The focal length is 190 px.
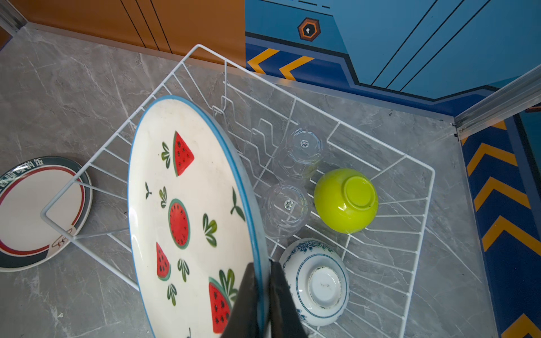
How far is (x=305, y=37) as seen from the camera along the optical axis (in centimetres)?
40.5

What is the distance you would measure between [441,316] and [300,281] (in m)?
0.283

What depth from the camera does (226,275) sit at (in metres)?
0.121

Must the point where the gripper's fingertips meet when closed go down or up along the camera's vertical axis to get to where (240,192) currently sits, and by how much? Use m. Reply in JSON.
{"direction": "up", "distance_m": 0.038}

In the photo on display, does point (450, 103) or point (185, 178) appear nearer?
point (185, 178)

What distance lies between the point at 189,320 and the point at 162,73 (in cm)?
48.4

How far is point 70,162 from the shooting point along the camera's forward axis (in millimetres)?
357

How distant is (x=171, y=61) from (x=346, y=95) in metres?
0.451

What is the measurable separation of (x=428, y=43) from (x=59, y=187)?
751 mm

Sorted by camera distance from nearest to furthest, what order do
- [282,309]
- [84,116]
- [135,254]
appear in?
1. [282,309]
2. [135,254]
3. [84,116]

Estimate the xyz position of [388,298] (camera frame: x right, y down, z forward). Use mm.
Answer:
(219, 223, 334)

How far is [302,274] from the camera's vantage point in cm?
26.9

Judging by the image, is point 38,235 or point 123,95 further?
point 123,95

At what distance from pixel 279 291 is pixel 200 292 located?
10.4 cm

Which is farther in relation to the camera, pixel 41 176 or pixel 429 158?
pixel 429 158

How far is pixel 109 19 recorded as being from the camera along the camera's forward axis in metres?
0.456

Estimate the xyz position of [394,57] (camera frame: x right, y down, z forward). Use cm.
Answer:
(28.1, -21.3, 40.7)

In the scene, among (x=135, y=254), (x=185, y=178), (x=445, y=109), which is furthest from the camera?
(x=445, y=109)

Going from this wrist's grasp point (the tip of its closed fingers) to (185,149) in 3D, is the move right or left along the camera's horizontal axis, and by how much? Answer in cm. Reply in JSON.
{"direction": "left", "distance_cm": 5.9}

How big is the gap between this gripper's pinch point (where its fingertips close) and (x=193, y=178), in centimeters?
8.2

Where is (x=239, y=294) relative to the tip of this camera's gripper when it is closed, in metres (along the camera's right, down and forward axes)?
(-0.008, -0.004, -0.023)

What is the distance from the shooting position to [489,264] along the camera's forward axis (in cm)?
40.9

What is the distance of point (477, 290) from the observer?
35.0cm

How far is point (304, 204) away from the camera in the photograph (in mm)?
263

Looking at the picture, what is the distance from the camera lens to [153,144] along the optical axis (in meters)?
0.176

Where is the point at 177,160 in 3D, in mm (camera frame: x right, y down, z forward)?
(-70, -3, 156)

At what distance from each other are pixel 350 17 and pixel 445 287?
19.64 inches
